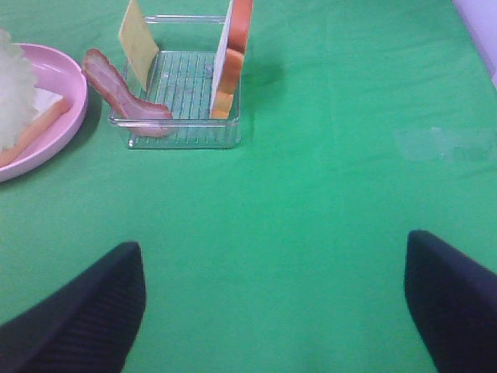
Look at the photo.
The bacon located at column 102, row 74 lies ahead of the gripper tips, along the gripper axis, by 13 inches.
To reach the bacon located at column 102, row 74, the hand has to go left.
